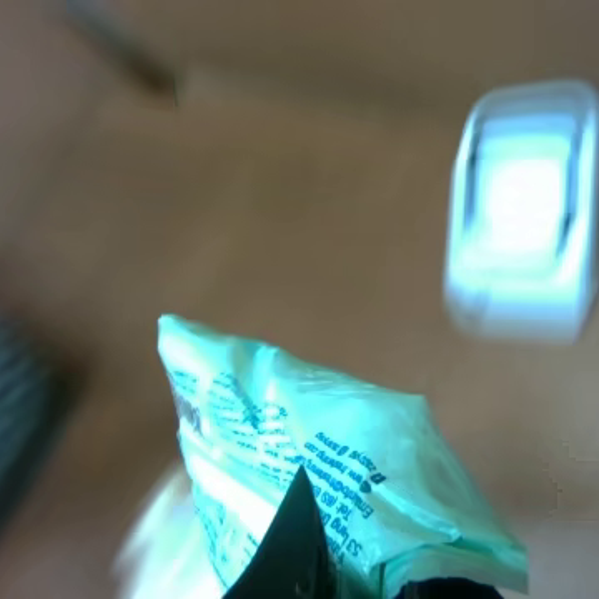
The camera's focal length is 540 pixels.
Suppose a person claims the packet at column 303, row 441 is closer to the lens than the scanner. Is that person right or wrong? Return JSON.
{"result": "right"}
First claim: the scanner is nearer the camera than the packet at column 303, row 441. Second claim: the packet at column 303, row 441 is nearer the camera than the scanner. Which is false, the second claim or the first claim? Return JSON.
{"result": "the first claim"}
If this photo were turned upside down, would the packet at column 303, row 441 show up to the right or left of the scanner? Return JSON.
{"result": "right"}
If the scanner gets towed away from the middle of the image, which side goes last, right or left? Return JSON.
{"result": "left"}
